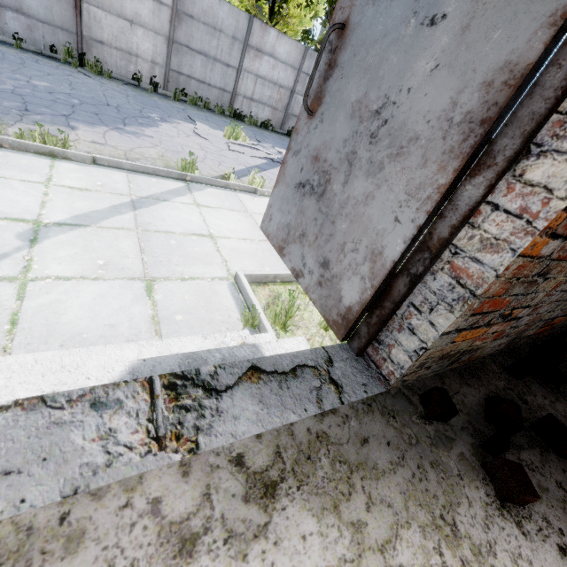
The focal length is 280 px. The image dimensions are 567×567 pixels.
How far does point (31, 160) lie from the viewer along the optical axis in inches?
163

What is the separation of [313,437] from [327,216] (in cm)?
110

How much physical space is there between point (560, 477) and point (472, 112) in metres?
1.65

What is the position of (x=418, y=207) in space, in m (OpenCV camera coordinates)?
(0.54, -0.30, 1.13)

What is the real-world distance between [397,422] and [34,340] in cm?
257

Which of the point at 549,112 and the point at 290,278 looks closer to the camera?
the point at 549,112

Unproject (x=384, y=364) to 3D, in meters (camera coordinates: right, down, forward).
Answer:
(0.48, 0.39, 1.36)

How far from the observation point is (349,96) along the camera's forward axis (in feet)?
4.72

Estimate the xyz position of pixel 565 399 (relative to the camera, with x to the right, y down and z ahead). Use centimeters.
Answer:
(186, 76, 187)

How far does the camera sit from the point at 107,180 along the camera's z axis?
176 inches

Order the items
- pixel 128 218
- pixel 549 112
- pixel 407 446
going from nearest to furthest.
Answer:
pixel 549 112 → pixel 407 446 → pixel 128 218

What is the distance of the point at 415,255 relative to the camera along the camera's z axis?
3.90ft

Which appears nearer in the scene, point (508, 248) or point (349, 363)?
point (508, 248)

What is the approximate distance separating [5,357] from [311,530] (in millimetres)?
1997

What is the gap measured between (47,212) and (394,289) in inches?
158

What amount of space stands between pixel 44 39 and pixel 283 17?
10.6m

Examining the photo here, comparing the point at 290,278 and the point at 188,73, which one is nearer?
the point at 290,278

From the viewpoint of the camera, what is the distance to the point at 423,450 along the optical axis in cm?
116

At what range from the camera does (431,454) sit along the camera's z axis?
1161 mm

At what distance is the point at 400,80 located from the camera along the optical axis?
1.20 m

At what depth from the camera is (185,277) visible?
3.33 m

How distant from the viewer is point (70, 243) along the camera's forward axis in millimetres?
3102

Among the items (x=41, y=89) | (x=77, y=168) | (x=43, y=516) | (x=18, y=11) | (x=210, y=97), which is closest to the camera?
(x=43, y=516)
